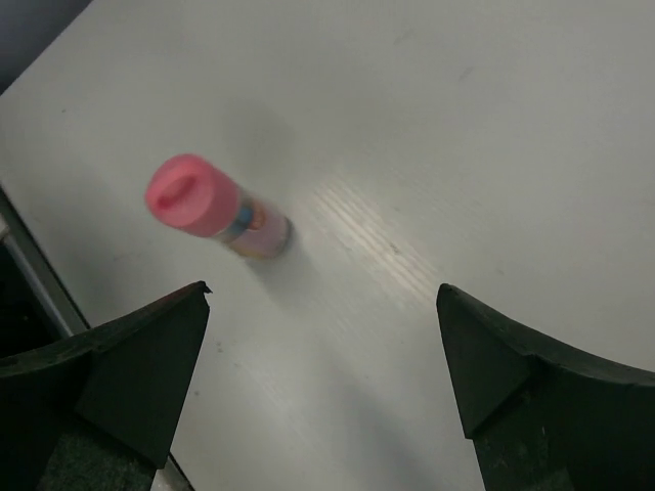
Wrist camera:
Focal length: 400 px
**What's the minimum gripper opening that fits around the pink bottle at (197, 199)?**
3.6 centimeters

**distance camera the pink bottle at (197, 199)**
21.0 centimeters

